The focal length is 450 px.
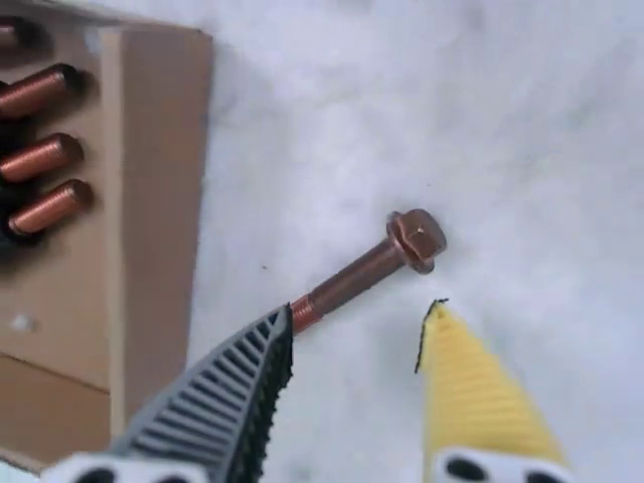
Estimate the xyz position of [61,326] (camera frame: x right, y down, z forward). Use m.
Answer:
(-0.128, 0.042, 0.225)

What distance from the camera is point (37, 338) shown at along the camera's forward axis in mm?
233

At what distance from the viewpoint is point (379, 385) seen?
0.631ft

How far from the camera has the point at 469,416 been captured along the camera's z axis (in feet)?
0.314

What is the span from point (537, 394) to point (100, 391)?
7.99 inches

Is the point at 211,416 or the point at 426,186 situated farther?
the point at 426,186

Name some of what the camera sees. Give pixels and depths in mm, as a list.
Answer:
- bolt [368, 264]: 163 mm

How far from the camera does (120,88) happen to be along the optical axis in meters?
0.122

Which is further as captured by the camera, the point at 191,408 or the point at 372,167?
the point at 372,167

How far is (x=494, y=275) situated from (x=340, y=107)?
0.261 feet

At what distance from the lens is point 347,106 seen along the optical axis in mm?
151

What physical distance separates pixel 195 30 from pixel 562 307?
0.156 m

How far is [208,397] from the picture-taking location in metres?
0.094

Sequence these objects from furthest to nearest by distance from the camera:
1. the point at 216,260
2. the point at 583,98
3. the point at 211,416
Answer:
the point at 216,260
the point at 583,98
the point at 211,416

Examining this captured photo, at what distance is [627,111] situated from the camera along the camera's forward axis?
0.430 ft

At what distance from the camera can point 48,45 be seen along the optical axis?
0.170 metres

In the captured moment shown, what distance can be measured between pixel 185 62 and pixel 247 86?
21mm

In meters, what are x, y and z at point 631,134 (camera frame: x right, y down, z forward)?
(0.091, -0.032, 0.133)
